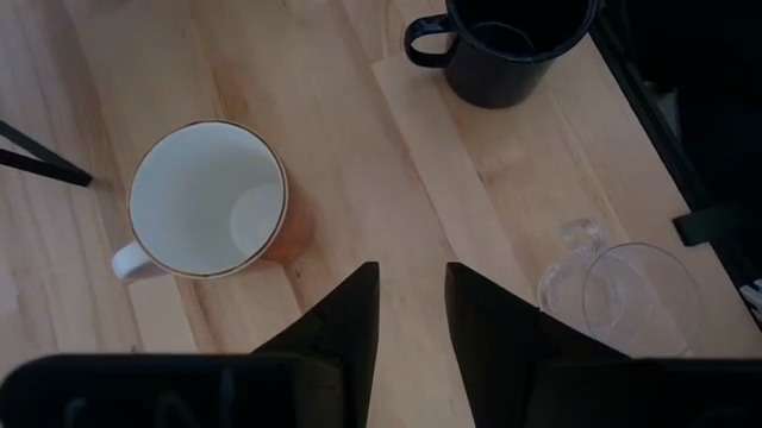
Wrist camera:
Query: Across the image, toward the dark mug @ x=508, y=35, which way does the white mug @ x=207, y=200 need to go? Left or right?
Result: right
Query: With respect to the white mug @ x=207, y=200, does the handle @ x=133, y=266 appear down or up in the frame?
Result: down
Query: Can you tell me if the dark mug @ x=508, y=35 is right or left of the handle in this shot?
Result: right
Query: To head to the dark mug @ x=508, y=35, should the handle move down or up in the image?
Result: up
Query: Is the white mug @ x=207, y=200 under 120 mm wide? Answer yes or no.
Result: yes
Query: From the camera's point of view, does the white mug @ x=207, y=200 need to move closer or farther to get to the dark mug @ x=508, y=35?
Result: farther
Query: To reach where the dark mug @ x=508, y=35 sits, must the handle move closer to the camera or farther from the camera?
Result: farther
